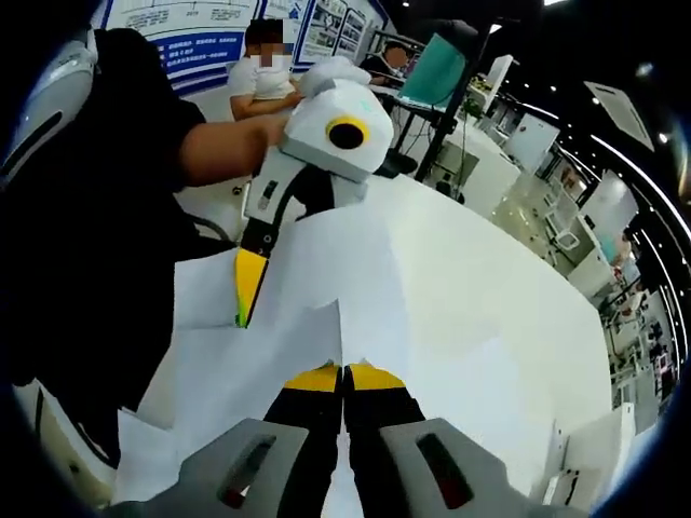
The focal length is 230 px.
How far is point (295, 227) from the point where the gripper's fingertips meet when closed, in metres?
0.108

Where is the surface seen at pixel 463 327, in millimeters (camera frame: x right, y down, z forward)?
(161, 87, 267)

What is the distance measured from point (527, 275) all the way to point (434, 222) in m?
0.272

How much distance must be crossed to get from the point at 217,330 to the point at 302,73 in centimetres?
283.3

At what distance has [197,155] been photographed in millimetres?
244

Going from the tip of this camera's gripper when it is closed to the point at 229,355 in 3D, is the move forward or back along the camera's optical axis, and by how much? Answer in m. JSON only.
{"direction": "forward", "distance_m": 0.050}

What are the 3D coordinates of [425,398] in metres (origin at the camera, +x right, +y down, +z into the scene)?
(0.087, 0.144, 0.198)

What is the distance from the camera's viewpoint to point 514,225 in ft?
8.337

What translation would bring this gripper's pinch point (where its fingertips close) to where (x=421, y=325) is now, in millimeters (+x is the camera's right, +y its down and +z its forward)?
(82, 20, 126)

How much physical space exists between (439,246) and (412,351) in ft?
0.641

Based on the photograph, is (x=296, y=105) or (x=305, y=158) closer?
(x=305, y=158)

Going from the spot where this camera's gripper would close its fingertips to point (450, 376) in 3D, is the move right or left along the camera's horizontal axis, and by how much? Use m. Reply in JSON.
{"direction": "right", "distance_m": 0.113}

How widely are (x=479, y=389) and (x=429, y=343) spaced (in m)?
0.098

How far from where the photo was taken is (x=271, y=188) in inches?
5.78

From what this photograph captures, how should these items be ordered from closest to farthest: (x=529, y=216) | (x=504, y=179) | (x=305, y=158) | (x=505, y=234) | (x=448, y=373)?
(x=305, y=158)
(x=448, y=373)
(x=505, y=234)
(x=504, y=179)
(x=529, y=216)

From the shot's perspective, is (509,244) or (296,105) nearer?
(509,244)

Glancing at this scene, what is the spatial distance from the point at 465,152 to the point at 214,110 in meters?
1.939

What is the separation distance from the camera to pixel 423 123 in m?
1.349

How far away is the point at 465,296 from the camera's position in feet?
0.992

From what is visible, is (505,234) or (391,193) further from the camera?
(505,234)

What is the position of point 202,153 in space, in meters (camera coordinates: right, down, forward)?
(-0.194, -0.149, 0.241)

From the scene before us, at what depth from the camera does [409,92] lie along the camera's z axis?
516 mm

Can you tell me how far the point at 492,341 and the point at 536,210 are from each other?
4833 millimetres

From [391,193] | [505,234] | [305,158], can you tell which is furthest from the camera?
[505,234]

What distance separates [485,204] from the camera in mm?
1694

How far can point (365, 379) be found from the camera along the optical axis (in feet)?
0.298

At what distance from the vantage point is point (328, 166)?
6.21 inches
